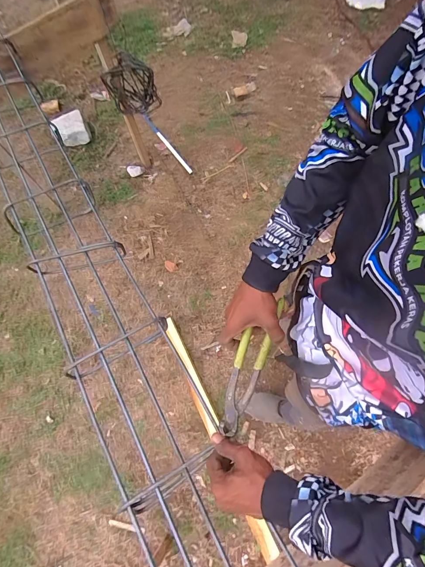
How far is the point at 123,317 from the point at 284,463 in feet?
3.00

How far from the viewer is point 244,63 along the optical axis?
2.03 meters

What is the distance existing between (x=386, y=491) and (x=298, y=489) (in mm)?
208

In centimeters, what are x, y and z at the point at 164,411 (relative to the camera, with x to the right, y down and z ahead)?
(-19.0, 51.8, 127.1)

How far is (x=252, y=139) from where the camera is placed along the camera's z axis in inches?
70.20

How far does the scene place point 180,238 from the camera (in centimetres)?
160.1

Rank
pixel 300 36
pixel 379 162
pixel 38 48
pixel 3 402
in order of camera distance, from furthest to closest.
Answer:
pixel 300 36, pixel 3 402, pixel 38 48, pixel 379 162

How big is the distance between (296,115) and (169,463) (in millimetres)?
1946

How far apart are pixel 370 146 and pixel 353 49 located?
87.01 inches

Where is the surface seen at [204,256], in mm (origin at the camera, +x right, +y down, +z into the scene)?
(-36, -137, 1543)

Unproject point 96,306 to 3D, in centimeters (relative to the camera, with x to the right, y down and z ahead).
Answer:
(-55.3, 11.0, 151.6)

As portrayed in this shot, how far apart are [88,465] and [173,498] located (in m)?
0.36

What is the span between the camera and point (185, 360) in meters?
1.33

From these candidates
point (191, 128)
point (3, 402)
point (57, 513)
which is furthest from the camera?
point (191, 128)

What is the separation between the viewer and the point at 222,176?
5.731ft

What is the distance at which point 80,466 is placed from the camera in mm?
1247

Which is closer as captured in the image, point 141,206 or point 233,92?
point 141,206

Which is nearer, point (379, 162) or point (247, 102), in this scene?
point (379, 162)

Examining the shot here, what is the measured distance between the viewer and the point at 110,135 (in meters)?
1.93

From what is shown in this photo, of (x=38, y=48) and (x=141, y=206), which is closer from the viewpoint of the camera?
(x=38, y=48)

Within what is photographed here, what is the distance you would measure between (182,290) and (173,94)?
135.2 centimetres

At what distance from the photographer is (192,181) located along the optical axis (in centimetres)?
174.6

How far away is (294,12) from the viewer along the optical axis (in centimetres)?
214.2
